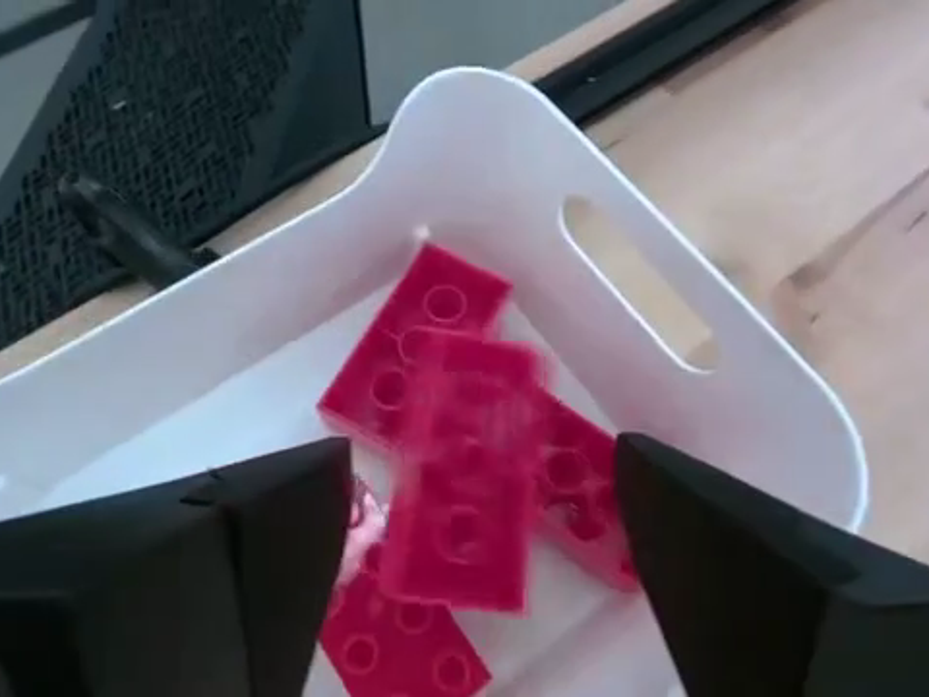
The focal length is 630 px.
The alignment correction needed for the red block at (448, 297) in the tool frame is 0.004 m left and 0.004 m up.
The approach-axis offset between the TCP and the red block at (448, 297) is 0.099 m.
